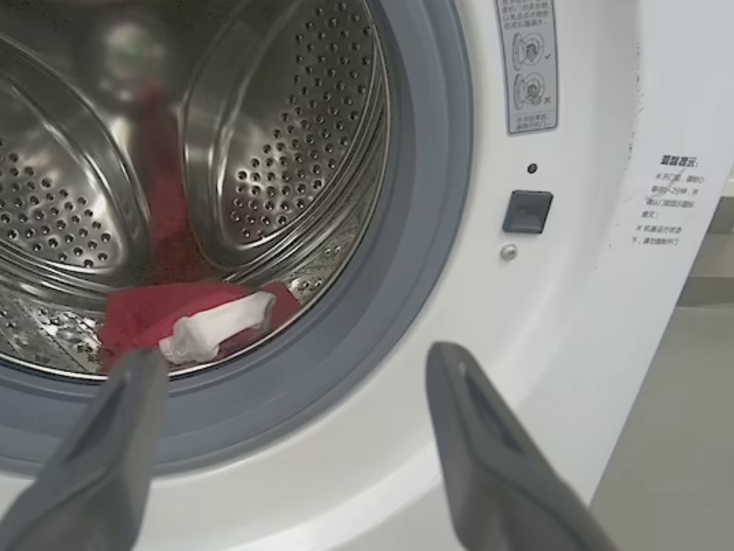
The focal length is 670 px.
> Compute the depth of pixel (271, 79) in camera coordinates. [meters] Answer in a sentence.
The depth of pixel (271, 79) is 0.637 m.
> Tell me the distance from the camera to pixel (215, 138). [meters] Answer in a sentence.
The distance from the camera to pixel (215, 138) comes out to 0.647 m.
> I need to know which is nearer the camera, pixel (726, 32) or pixel (449, 427). Answer in a sentence.
In the depth comparison of pixel (726, 32) and pixel (449, 427), the closer one is pixel (449, 427).
> If you stretched a string from pixel (610, 264) straight to pixel (271, 79), how long would it be in meters? Answer in a sentence.
Taking depth into account, pixel (610, 264) and pixel (271, 79) are 0.397 m apart.
> please estimate depth for pixel (300, 207)
[meters] Answer in a sentence.
The range from the camera to pixel (300, 207) is 0.713 m.
> So how far away from us is pixel (652, 436) in this picture in meters? Answer in a sentence.
Along the camera's viewing axis, pixel (652, 436) is 1.052 m out.
> Quick one: depth of pixel (610, 264) in meters? Answer in a sentence.
Relative to the camera, pixel (610, 264) sits at a depth of 0.356 m.
> How far is pixel (300, 207) from pixel (449, 427) in meters? Answer in a sentence.
From pixel (300, 207) to pixel (449, 427) it is 0.633 m.
